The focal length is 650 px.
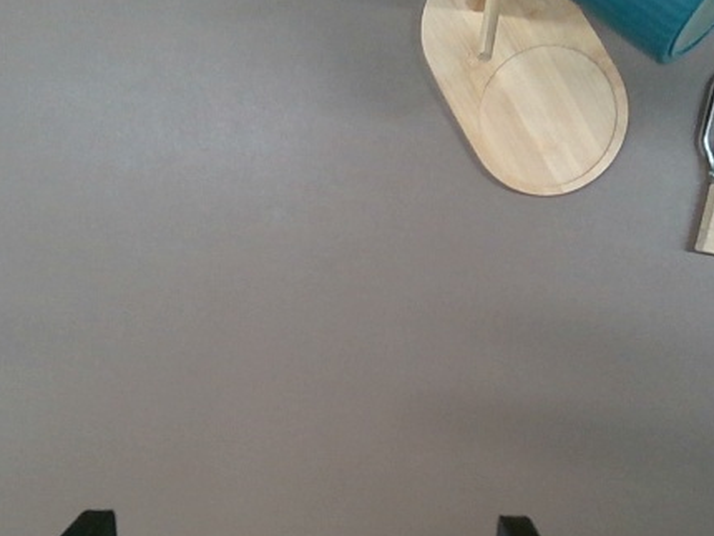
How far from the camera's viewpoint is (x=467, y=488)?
61.1 centimetres

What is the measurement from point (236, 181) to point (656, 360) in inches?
16.59

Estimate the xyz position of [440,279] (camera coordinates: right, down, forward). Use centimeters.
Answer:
(7.7, 1.1, 59.6)

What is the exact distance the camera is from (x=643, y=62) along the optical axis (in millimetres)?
572

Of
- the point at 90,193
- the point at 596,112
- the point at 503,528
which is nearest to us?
the point at 503,528

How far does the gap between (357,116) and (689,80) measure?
29.1cm

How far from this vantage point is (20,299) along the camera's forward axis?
616 mm

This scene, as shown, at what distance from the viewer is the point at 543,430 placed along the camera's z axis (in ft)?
1.977

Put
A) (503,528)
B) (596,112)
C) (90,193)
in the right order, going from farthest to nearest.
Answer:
1. (90,193)
2. (596,112)
3. (503,528)

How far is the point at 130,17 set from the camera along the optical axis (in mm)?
590

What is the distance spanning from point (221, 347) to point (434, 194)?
24.5 cm

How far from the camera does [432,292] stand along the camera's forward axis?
0.597 metres

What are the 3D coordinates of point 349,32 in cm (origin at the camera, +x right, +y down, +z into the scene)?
(-0.7, -20.8, 58.2)

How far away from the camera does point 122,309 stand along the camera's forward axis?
612mm

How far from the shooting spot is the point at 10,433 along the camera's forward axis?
62.9cm

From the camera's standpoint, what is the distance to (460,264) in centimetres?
59.4

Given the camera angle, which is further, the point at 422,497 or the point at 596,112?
the point at 422,497

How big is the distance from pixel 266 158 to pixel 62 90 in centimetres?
19.9

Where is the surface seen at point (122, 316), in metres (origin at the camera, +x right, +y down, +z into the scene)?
(-0.226, 0.047, 0.613)

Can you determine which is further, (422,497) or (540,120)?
(422,497)

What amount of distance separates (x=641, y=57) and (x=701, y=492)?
1.329 feet

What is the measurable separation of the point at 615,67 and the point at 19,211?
55.6cm
